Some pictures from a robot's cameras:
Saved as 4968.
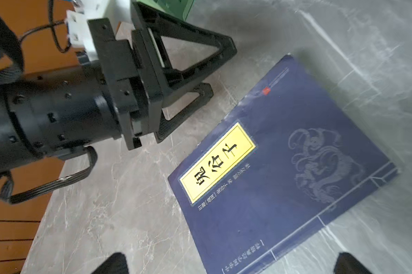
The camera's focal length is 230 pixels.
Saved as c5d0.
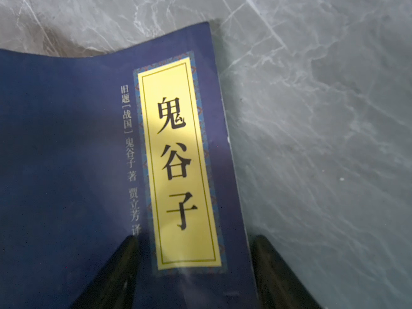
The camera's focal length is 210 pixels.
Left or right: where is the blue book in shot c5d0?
Left
